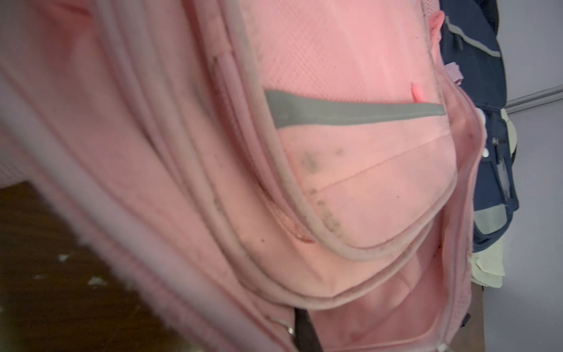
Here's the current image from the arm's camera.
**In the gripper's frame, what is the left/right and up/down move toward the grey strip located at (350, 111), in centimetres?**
The sideways and vertical offset from the gripper's axis to the grey strip located at (350, 111) is 2.9 centimetres to the right and 7.5 centimetres up.

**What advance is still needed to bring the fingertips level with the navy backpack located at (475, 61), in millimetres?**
289 millimetres along the approach axis.

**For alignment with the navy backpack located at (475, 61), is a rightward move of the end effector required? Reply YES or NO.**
YES

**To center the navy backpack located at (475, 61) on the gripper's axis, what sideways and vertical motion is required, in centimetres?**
Shift 30.4 centimetres to the right and 10.3 centimetres up.

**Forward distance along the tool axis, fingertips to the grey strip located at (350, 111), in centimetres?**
2.2 centimetres from the fingertips.

